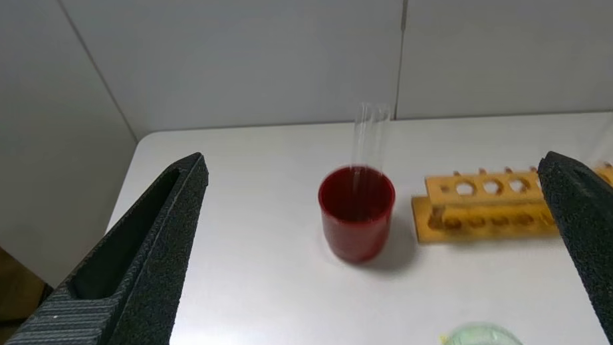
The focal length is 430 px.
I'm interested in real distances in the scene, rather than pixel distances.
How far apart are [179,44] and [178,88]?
0.245 feet

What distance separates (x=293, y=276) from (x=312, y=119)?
10.05 inches

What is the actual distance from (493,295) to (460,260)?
0.177ft

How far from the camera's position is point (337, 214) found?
1.673 feet

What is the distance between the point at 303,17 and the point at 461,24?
0.653 feet

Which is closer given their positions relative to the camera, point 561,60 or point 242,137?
point 561,60

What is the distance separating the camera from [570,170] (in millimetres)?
104

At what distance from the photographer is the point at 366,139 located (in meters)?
0.64

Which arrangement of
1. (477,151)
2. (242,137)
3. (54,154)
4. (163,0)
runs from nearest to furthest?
(163,0) < (477,151) < (242,137) < (54,154)

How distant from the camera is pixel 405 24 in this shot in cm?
53.6

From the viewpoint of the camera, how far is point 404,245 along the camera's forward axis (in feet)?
1.69

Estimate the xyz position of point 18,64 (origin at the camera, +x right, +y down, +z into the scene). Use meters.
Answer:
(-0.386, -0.145, 0.610)

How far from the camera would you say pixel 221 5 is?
52.8 cm

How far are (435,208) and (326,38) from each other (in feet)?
0.84

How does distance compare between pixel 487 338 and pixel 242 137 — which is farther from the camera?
pixel 242 137

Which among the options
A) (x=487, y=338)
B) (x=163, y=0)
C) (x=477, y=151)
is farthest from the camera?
(x=477, y=151)

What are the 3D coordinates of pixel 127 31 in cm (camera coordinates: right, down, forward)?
(-22.4, -17.8, 56.2)

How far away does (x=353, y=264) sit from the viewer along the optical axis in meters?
0.51

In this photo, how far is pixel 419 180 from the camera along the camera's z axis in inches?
22.86

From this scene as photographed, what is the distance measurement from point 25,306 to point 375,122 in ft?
4.77

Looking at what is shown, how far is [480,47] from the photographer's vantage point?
1.812ft

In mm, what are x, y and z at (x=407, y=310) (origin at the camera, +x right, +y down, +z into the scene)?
(112, 153, 463)

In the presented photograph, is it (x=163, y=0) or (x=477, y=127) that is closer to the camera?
(x=163, y=0)
